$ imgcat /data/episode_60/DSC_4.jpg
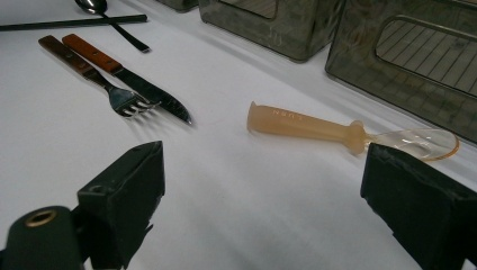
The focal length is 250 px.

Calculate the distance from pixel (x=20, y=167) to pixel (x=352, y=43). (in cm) Approximately 25.2 centimeters.
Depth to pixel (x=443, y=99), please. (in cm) It's roughly 16.1 centimeters from the lens.
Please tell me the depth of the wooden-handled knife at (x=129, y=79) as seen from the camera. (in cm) Around 21.7 centimeters.
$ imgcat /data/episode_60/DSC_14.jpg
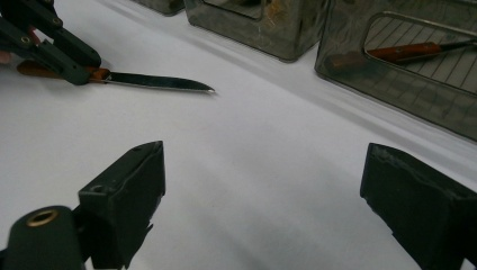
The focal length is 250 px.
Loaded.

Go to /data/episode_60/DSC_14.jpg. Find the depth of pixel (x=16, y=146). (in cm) 18.3 centimeters from the camera.
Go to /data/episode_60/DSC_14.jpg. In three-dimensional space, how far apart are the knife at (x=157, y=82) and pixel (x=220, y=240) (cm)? About 14.7 centimeters.
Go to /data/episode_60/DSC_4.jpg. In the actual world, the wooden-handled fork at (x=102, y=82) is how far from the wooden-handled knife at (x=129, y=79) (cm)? That's roughly 2.4 centimeters.
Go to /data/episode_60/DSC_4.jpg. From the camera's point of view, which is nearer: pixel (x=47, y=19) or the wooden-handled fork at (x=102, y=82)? I'd say the wooden-handled fork at (x=102, y=82).
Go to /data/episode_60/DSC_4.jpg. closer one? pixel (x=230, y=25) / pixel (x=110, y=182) I'd say pixel (x=110, y=182).
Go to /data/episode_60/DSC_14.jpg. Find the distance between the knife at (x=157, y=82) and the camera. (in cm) Somewhere near 21.6 centimeters.
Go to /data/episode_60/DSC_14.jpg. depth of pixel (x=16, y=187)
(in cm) It's roughly 16.0 centimeters from the lens.
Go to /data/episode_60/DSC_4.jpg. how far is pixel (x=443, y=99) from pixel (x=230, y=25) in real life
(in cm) Just about 20.1 centimeters.
